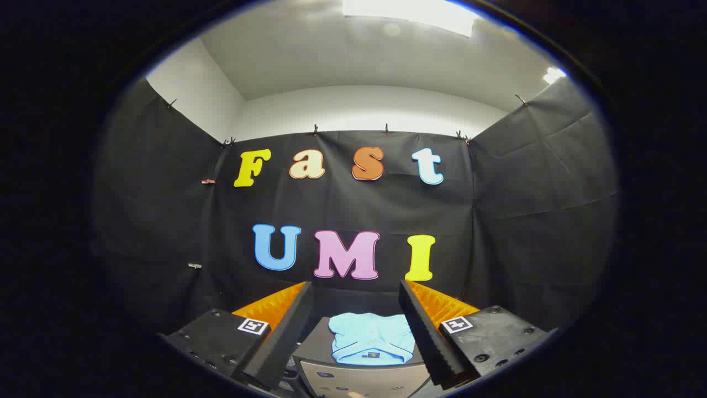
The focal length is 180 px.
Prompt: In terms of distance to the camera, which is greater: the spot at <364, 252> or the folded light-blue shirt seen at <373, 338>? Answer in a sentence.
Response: Of the spot at <364, 252> and the folded light-blue shirt seen at <373, 338>, the more remote from the camera is the spot at <364, 252>.

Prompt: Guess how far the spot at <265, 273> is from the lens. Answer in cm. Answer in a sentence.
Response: The range from the camera to the spot at <265, 273> is 91.2 centimeters.

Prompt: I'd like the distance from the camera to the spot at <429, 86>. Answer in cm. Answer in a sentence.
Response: From the lens, the spot at <429, 86> is about 149.7 centimeters away.

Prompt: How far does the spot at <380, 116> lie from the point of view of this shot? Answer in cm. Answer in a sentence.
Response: The spot at <380, 116> is at a depth of 142.9 centimeters.

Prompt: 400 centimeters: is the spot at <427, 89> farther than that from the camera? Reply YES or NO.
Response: NO

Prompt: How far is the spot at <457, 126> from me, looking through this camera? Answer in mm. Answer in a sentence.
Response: The camera sees the spot at <457, 126> at a depth of 1393 millimeters.

